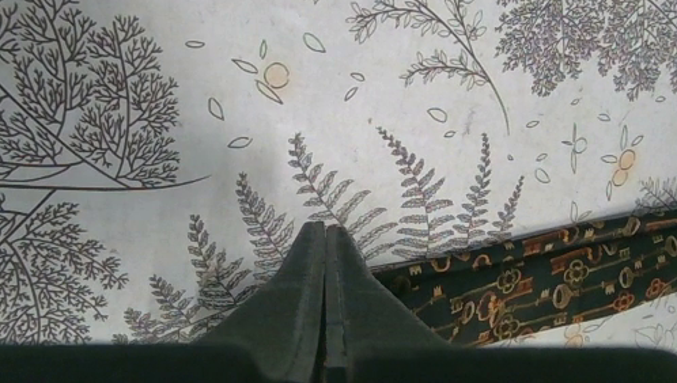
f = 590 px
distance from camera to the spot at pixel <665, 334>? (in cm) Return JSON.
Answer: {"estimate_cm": 31.2}
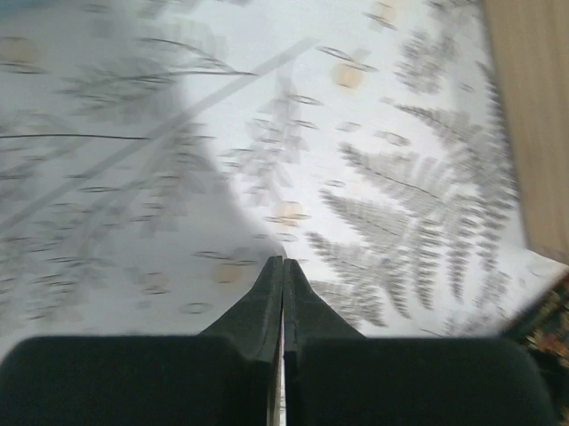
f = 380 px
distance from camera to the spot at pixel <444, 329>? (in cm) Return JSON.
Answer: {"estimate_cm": 19.0}
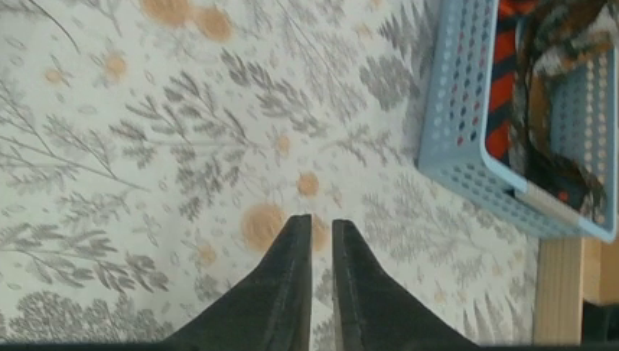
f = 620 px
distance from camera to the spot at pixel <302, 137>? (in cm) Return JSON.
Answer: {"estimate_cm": 50.0}
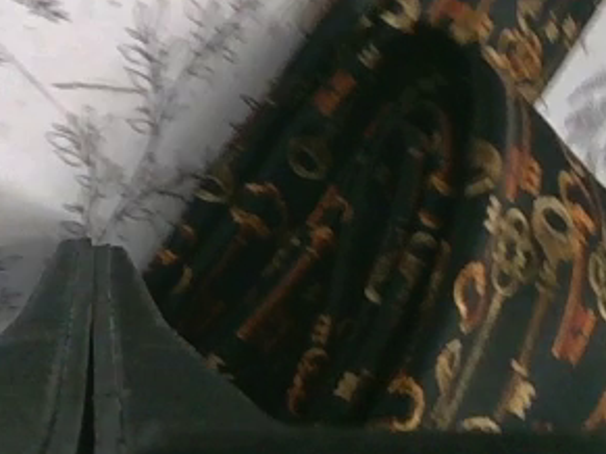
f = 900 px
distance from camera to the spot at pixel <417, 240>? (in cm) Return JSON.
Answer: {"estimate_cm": 14.1}
